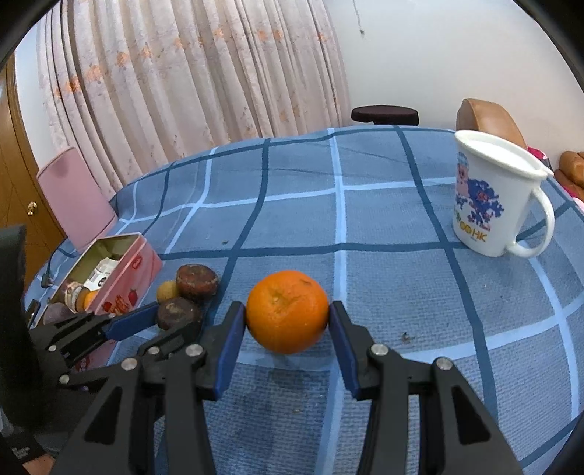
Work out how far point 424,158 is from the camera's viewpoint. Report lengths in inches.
about 9.8 in
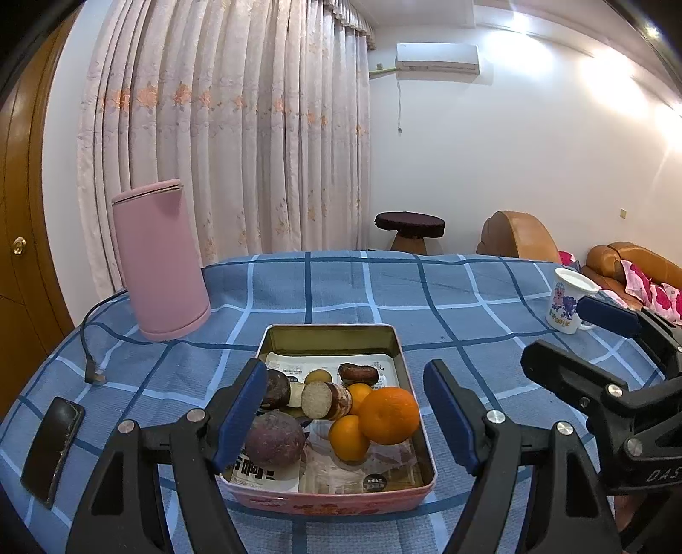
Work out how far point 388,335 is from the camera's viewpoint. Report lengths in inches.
about 11.9 in
